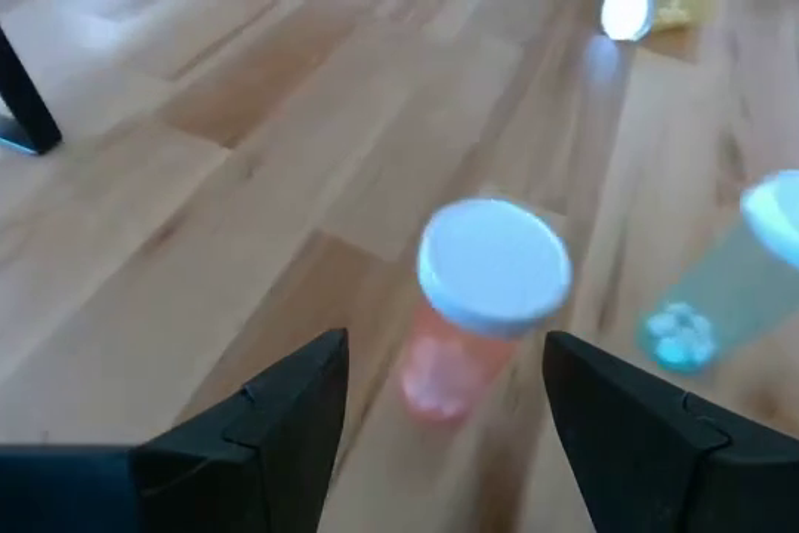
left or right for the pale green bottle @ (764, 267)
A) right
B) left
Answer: A
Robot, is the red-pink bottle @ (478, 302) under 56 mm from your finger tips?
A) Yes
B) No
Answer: A
